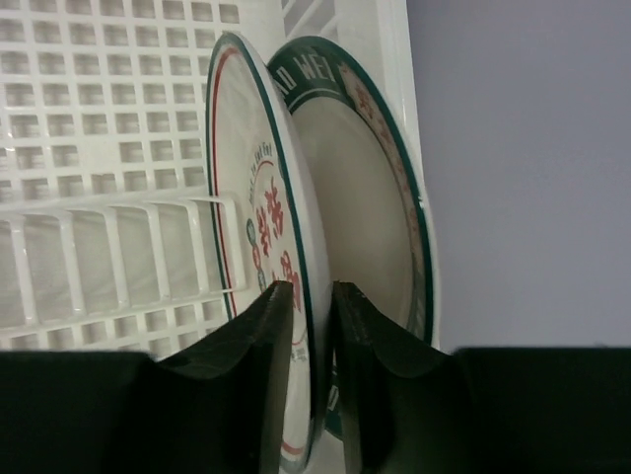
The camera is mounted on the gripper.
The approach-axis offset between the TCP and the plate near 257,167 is 2.9 in.
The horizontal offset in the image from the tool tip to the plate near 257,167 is 1.1 in left.
